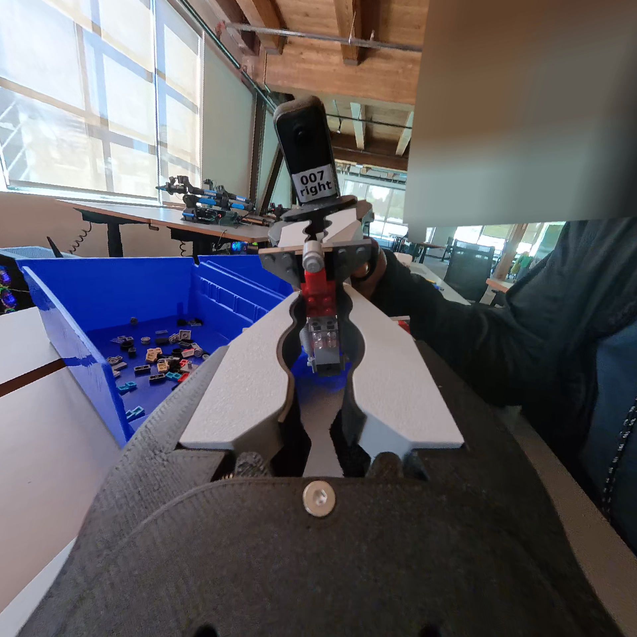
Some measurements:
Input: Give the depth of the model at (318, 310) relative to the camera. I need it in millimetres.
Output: Approx. 129 millimetres.
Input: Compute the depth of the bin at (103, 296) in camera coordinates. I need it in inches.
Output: Approx. 15.1 inches.
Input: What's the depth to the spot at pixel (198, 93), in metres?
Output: Approx. 3.566 metres.
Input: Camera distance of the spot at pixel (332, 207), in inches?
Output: Approx. 9.1 inches.
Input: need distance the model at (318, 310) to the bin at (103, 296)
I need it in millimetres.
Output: Approx. 400 millimetres.
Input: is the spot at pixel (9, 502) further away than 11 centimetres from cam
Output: Yes.
